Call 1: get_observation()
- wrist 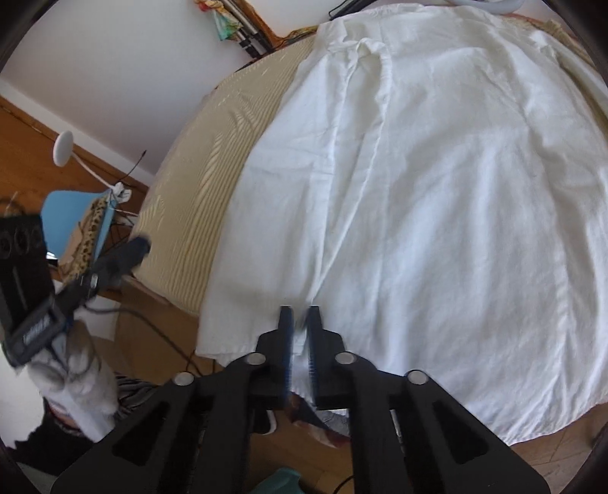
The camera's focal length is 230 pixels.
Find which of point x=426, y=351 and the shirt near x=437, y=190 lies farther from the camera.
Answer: the shirt near x=437, y=190
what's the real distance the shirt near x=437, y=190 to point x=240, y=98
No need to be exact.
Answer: approx. 38 cm
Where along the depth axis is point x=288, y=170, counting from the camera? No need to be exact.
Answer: approx. 17 cm
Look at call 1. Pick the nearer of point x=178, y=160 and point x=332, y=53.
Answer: point x=332, y=53
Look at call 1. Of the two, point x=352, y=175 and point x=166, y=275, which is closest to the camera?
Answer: point x=352, y=175
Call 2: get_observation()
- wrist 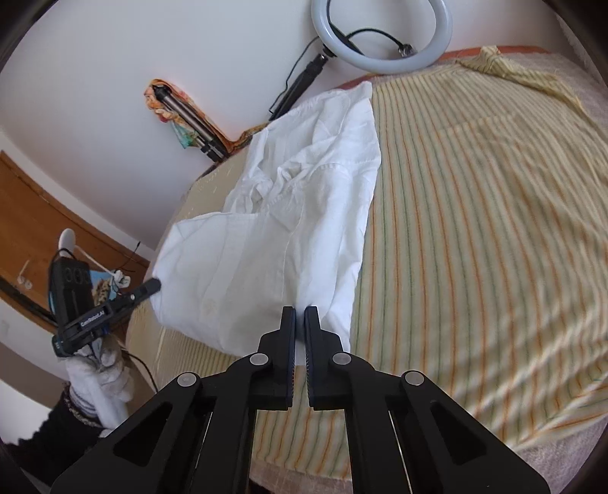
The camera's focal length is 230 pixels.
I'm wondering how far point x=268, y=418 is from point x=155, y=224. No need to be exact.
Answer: approx. 141 cm
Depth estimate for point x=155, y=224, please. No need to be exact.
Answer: approx. 122 cm
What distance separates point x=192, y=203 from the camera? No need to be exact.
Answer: approx. 57 cm
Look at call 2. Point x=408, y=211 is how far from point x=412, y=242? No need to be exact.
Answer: approx. 3 cm
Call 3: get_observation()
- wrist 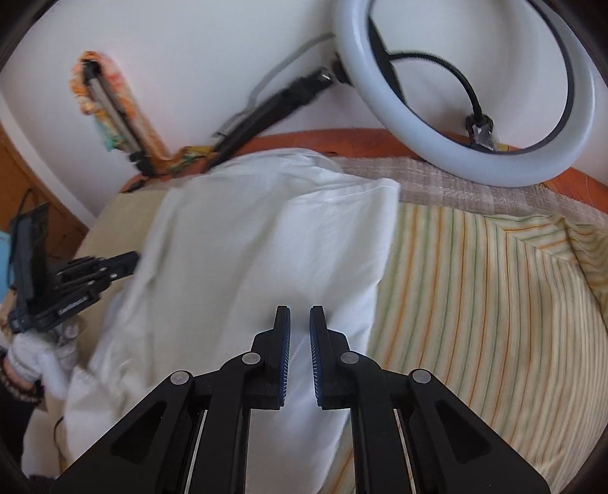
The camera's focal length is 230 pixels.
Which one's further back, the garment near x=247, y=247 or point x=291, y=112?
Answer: point x=291, y=112
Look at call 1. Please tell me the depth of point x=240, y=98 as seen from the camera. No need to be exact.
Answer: approx. 35 cm
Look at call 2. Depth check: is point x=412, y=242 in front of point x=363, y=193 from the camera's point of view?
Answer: yes
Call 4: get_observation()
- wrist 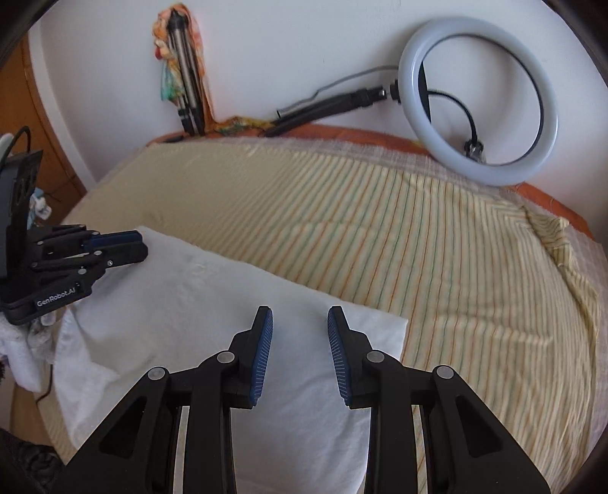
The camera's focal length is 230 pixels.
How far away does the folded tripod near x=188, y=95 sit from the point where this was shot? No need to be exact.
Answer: approx. 36 cm
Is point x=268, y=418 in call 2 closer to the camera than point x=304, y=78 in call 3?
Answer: yes
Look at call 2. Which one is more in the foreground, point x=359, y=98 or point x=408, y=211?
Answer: point x=408, y=211
